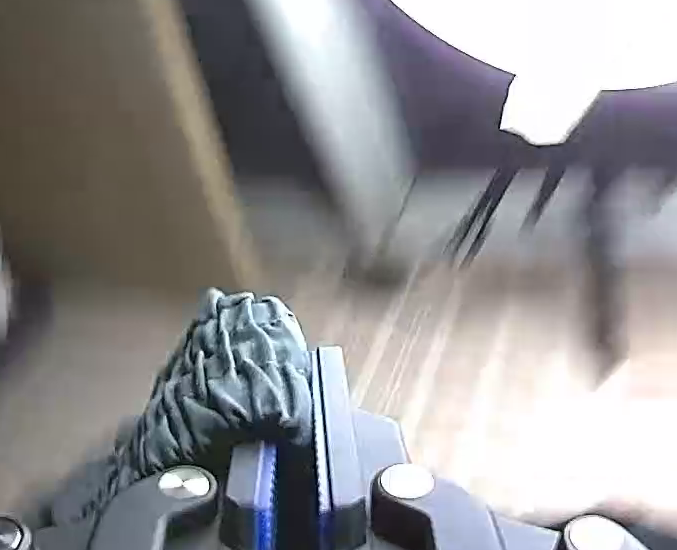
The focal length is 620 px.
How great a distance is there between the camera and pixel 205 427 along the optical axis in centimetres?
10.3

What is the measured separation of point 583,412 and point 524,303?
0.121 metres

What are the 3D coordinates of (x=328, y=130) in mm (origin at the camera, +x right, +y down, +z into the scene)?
(-9, -132, 552)

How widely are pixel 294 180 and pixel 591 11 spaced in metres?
0.423

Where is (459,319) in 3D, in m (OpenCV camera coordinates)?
(0.103, 0.039, 0.515)

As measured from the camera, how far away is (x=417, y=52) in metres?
0.521

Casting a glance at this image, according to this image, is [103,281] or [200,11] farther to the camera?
[103,281]

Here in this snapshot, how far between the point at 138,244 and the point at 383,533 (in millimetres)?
607

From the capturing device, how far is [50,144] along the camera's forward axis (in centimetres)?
61.9

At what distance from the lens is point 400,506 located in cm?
8.1

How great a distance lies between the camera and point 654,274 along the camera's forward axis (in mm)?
469

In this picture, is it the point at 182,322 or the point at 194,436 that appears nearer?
the point at 194,436

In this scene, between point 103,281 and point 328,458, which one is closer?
point 328,458

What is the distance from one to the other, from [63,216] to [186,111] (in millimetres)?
285

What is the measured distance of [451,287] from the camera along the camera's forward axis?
0.546 meters

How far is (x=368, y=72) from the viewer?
546mm

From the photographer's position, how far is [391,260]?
0.597 m

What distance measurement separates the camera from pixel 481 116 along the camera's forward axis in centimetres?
54.1

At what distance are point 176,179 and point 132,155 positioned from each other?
0.057 m

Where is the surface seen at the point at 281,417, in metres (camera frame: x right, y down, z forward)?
(-0.010, 0.025, 0.104)

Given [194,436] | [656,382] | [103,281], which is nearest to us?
[194,436]

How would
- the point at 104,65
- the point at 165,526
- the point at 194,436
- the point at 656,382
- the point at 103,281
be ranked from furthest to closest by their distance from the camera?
1. the point at 103,281
2. the point at 104,65
3. the point at 656,382
4. the point at 194,436
5. the point at 165,526
